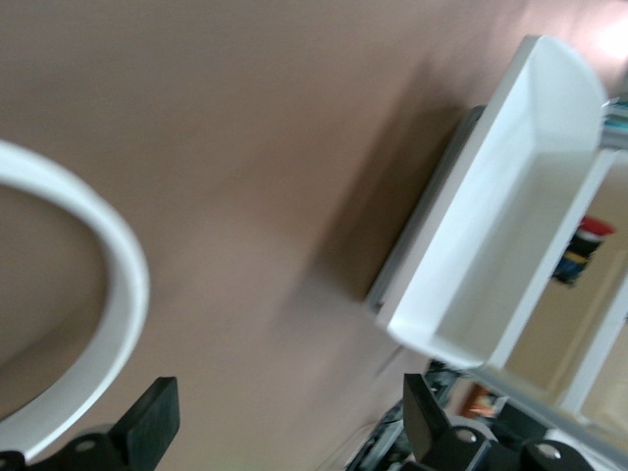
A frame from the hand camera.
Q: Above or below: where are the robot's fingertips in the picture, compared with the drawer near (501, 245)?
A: Below.
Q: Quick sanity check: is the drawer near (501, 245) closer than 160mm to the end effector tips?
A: Nope.
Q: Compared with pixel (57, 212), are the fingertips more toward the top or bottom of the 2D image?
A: Bottom.
